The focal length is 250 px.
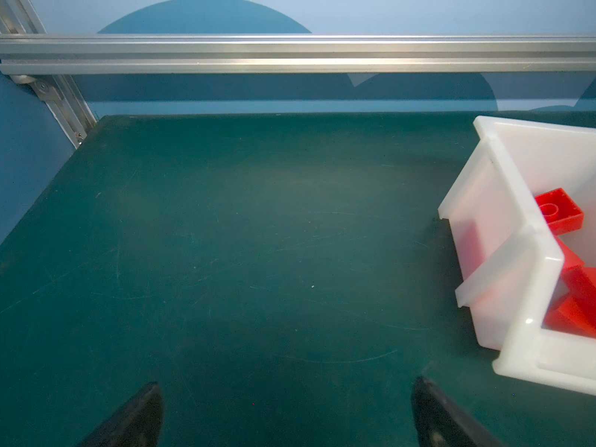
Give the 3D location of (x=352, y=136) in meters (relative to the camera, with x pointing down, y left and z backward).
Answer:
(-0.105, -0.070, -0.332)

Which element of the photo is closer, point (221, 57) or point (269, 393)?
point (269, 393)

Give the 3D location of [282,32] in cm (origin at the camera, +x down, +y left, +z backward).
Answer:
(-23.2, 2.2, -33.1)

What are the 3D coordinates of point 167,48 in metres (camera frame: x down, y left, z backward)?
(-0.192, 0.153, -0.293)

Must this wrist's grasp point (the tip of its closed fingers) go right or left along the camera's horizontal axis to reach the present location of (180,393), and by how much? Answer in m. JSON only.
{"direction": "left", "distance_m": 0.068}

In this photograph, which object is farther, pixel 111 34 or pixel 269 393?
pixel 111 34

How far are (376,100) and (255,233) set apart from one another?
0.293 meters

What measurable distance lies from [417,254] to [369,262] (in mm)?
43

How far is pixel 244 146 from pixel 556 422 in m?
0.338

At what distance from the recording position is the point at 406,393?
0.503 ft

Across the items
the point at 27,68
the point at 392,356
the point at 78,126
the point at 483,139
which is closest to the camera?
the point at 392,356

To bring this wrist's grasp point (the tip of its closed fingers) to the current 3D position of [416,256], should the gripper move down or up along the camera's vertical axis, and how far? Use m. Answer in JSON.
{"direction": "up", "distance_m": 0.027}

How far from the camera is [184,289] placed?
191mm

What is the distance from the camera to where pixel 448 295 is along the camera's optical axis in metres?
0.197

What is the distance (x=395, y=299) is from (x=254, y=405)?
0.121 m

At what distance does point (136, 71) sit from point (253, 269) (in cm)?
28.0

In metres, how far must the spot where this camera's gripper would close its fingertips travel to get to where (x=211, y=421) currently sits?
0.085

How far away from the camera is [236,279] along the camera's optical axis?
198mm

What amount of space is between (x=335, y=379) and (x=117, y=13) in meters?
0.434

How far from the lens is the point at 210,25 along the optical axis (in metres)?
0.317

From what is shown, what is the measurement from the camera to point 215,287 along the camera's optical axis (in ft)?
0.631

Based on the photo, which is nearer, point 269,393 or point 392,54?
point 269,393

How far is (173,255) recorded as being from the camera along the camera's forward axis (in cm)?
21.0

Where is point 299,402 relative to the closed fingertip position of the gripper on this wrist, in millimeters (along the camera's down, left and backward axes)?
(48, -5, -55)

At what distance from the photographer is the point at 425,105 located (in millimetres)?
401

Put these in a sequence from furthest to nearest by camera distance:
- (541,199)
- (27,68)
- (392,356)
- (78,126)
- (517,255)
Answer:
1. (78,126)
2. (27,68)
3. (541,199)
4. (392,356)
5. (517,255)

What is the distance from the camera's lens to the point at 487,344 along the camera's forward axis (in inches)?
6.57
